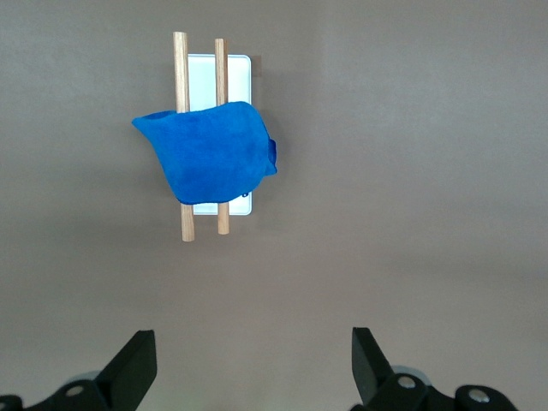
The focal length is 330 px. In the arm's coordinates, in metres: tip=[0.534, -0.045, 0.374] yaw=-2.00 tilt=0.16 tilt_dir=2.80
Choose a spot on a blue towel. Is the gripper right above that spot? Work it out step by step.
Blue towel: at (216, 153)
Where the gripper would land: (266, 189)
Gap right in the image ≈ -0.057 m
Gap up in the image ≈ 0.069 m
Image right, in the arm's axes = (cos(yaw), sin(yaw)) = (cos(-2.00), sin(-2.00)) = (-0.416, -0.909)
Image up, in the arm's axes = (-sin(yaw), cos(yaw)) = (0.909, -0.416)
Move = gap right * image right + gap up * image up = -0.057 * (-0.416, -0.909) + 0.069 * (0.909, -0.416) = (0.086, 0.023) m
Goal = tip + move = (0.534, -0.045) + (0.086, 0.023) = (0.620, -0.022) m
Length of the move = sqrt(0.086^2 + 0.023^2) = 0.089 m
Lined up (within 0.02 m)? 0.089 >= 0.02, so no
